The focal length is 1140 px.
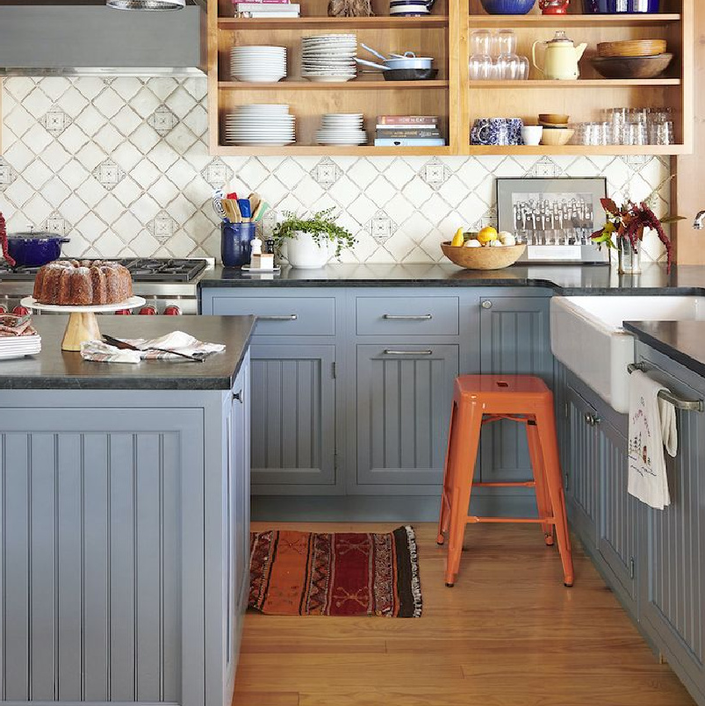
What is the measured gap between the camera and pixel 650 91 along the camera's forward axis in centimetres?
514

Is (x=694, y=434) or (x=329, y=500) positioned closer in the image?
(x=694, y=434)

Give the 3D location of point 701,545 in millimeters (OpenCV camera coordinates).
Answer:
(783, 432, 2579)

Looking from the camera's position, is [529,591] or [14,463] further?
[529,591]

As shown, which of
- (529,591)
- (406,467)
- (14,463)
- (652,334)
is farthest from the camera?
(406,467)

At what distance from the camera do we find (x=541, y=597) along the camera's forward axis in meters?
3.71

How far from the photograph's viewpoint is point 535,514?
468 cm

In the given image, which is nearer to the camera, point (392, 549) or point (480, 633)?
point (480, 633)

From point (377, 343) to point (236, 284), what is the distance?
60 cm

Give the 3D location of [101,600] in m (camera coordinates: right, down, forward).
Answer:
(-0.55, 0.54, 2.49)

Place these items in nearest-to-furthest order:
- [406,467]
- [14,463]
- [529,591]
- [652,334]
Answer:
[14,463], [652,334], [529,591], [406,467]

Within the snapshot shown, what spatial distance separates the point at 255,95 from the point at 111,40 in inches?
31.7

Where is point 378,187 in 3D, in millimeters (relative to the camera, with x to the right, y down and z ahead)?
(119, -747, 5157)

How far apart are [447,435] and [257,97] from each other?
1783 mm

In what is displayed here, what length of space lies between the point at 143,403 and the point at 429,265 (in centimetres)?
275

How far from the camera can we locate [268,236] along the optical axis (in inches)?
203

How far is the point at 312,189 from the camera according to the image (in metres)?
5.16

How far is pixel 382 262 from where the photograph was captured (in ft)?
17.0

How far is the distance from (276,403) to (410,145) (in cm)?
127

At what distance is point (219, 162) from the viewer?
16.9ft

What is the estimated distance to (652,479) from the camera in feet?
9.06

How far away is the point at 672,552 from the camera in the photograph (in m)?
2.85

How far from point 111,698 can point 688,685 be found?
4.44 feet
